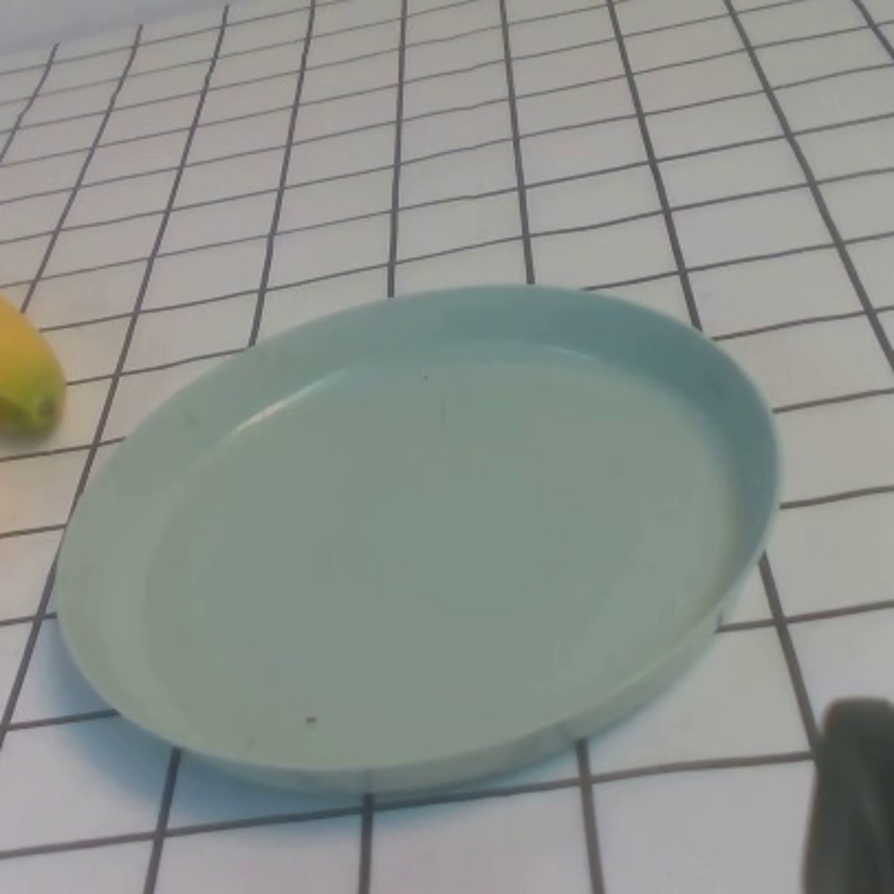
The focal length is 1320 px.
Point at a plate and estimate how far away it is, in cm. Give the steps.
Pixel: (432, 531)
Endpoints: (62, 632), (776, 453)
Apparent size = sqrt((776 - 62)**2 + (632 - 453)**2) = 736 px
Actual size ~ 18.0 cm
Depth = focal length * actual size / apparent size = 1320 * 18.0 / 736 = 32.3 cm
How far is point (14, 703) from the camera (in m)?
0.333
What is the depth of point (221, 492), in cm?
37.6
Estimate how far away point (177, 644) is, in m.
0.332
